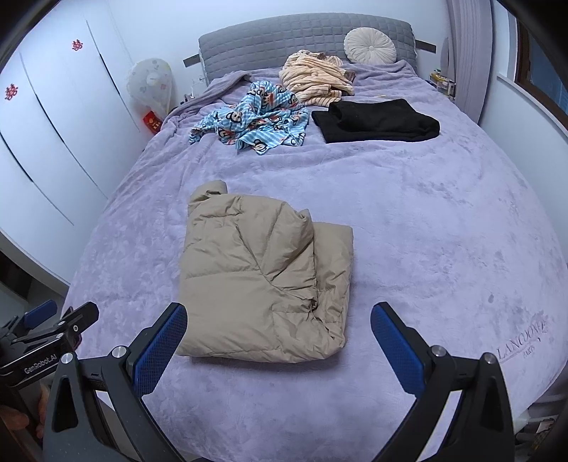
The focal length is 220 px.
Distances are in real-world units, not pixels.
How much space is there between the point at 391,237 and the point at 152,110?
7.162 feet

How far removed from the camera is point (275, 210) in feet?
1.17

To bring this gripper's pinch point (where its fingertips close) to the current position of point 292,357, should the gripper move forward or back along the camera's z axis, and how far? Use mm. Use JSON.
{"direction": "forward", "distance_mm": 126}

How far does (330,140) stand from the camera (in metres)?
0.63

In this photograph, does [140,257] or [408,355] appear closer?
[408,355]

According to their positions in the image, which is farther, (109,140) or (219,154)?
(109,140)

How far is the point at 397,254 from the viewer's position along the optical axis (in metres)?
0.40

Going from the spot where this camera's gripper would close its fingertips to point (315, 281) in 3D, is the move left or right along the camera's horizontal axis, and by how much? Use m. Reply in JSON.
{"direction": "right", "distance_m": 0.057}

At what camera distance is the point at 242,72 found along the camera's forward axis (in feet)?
3.33

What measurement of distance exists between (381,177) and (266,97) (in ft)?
1.79

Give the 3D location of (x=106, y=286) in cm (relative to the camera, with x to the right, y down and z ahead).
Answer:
(-49.0, 12.7, 48.0)

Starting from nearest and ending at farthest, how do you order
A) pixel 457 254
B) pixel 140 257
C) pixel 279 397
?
1. pixel 279 397
2. pixel 457 254
3. pixel 140 257

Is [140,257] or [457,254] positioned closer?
[457,254]

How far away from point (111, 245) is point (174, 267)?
0.31m

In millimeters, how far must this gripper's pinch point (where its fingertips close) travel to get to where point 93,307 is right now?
166

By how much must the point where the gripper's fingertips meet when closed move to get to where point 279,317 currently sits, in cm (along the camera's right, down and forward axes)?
(0.2, 6.4, 15.8)

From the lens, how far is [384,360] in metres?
0.29

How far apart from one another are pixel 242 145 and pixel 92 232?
655 mm

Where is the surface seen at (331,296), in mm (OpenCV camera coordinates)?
(79, 78, 310)

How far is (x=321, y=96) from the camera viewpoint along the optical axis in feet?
2.69

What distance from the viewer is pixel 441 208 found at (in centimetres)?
43.1

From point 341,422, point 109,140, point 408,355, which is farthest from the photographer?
point 109,140

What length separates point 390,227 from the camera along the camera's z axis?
43.8cm

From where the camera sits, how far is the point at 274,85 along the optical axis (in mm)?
726

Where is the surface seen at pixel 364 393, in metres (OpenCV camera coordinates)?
(0.137, 0.236, 0.265)

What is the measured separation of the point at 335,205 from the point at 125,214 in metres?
0.68

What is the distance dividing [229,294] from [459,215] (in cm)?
55.3
